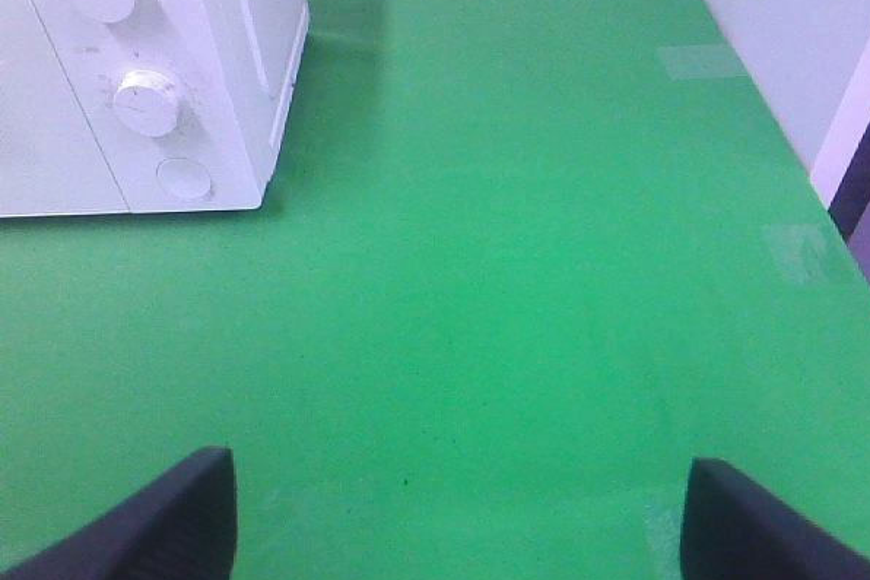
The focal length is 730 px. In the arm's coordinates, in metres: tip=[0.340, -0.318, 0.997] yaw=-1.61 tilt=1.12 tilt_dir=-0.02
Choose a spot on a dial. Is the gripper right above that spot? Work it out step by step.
Dial: at (151, 101)
Where the gripper would land: below the image
Error right in the image ≈ -0.184 m
Error up in the image ≈ 0.329 m
Image right, in the arm's axes = (cos(yaw), sin(yaw)) = (cos(-1.61), sin(-1.61)) = (-0.039, -0.999)
Image up, in the arm's axes = (-sin(yaw), cos(yaw)) = (0.999, -0.039)
Move = error right × image right + error up × image up = -0.184 × (-0.039, -0.999) + 0.329 × (0.999, -0.039) = (0.336, 0.171) m
Goal = tip + move = (0.340, -0.318) + (0.336, 0.171) = (0.676, -0.147) m
Length of the move = √(0.336² + 0.171²) = 0.377 m
Lined up (within 0.02 m)? 0.377 ≥ 0.02, so no
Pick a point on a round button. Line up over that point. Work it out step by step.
Round button: at (184, 177)
Where the gripper would land: below the image
Error right in the image ≈ -0.188 m
Error up in the image ≈ 0.347 m
Image right, in the arm's axes = (cos(yaw), sin(yaw)) = (cos(-1.61), sin(-1.61)) = (-0.039, -0.999)
Image up, in the arm's axes = (-sin(yaw), cos(yaw)) = (0.999, -0.039)
Move = error right × image right + error up × image up = -0.188 × (-0.039, -0.999) + 0.347 × (0.999, -0.039) = (0.354, 0.174) m
Goal = tip + move = (0.340, -0.318) + (0.354, 0.174) = (0.694, -0.144) m
Length of the move = √(0.354² + 0.174²) = 0.394 m
Lined up already (within 0.02 m)? 0.394 ≥ 0.02, so no
